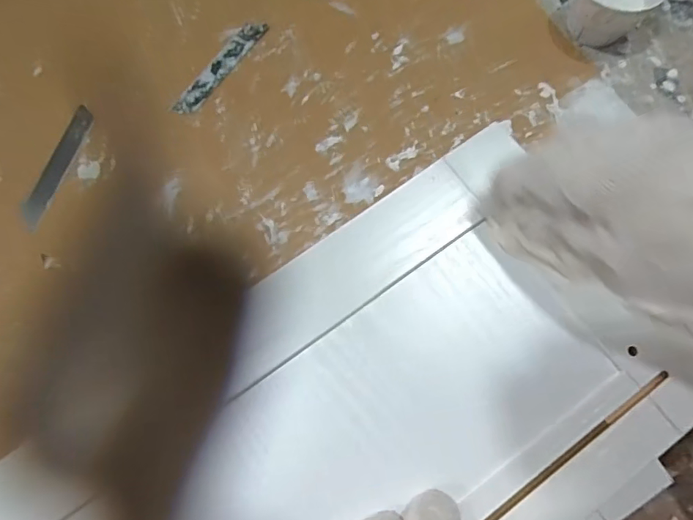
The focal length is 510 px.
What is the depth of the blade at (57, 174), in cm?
37.0
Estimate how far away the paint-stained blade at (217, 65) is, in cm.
38.7
